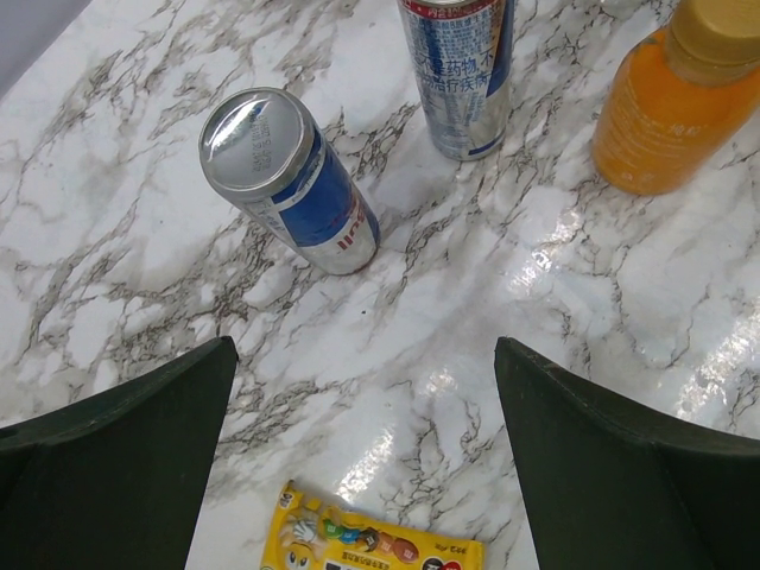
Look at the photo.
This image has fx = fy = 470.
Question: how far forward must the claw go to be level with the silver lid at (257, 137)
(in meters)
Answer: About 0.087 m.

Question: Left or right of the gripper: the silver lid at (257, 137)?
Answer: Left.

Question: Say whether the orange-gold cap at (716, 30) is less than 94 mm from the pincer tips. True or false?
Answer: False.

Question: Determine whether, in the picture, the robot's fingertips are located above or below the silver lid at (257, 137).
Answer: Below.

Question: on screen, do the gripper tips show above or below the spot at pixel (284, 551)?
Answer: Above.

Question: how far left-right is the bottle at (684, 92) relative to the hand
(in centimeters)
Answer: Right: 13.9 cm.

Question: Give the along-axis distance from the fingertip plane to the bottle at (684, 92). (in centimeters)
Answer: About 11.5 cm.

